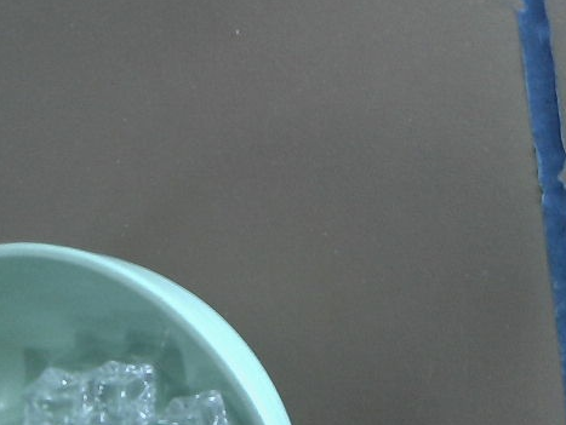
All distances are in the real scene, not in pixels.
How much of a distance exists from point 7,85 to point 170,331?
11.5 cm

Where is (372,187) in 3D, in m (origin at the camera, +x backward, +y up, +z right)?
(-0.193, 0.009, 0.030)

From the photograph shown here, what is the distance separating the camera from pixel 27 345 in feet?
0.581

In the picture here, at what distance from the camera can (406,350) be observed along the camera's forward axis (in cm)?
19.0

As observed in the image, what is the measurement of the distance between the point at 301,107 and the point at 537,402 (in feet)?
0.402

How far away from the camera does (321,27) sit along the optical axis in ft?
0.642

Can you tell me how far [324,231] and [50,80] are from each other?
0.385ft

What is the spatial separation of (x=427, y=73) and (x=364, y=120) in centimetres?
2.6

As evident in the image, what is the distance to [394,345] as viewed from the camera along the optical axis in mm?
190

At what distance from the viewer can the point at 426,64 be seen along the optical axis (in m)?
0.192

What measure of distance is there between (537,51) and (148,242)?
148 millimetres

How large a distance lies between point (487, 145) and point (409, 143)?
2.5cm

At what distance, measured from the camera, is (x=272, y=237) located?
196mm

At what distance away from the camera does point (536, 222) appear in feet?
0.614

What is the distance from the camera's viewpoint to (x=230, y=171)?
0.198m

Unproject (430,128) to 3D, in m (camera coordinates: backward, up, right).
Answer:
(-0.191, 0.028, 0.050)

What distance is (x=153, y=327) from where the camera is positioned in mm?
179

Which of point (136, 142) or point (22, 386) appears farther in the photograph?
point (136, 142)

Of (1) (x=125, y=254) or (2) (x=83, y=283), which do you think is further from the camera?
(1) (x=125, y=254)

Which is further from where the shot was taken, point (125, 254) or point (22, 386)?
point (125, 254)

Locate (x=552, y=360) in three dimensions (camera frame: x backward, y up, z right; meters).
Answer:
(-0.185, -0.047, 0.085)
